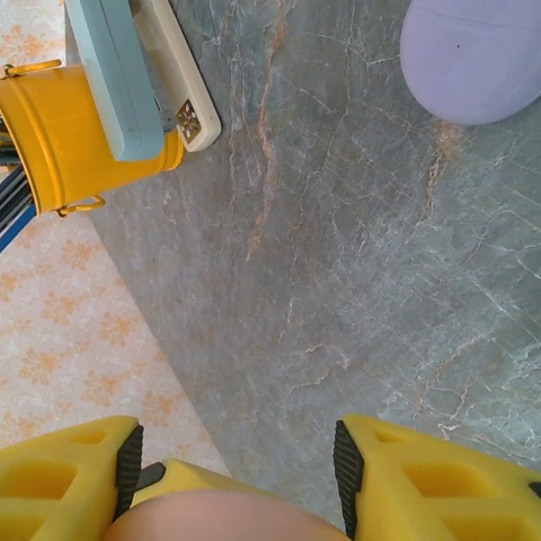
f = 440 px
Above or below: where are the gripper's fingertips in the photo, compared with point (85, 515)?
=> Above.
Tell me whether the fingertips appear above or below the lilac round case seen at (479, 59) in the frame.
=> Below.
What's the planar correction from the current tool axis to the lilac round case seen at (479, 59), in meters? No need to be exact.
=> 0.07 m to the right, then 0.07 m up.
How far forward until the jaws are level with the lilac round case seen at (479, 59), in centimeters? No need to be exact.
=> ~7 cm.
